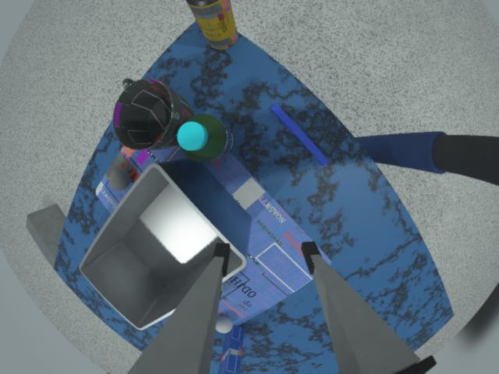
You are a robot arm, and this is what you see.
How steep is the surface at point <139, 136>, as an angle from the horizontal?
87°.

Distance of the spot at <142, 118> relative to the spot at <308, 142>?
27.8cm.

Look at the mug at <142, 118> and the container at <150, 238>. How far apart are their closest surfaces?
2.6cm.

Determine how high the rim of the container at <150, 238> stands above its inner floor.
13.2cm.

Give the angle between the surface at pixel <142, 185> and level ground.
89°.

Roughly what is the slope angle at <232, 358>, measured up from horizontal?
90°.

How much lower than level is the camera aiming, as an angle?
79°.

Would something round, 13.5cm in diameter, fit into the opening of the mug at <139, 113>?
No.

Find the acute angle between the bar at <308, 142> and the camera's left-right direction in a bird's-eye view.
46°.

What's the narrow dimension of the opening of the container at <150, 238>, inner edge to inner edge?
14.2cm.

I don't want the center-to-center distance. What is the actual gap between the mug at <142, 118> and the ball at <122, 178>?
7.2cm.

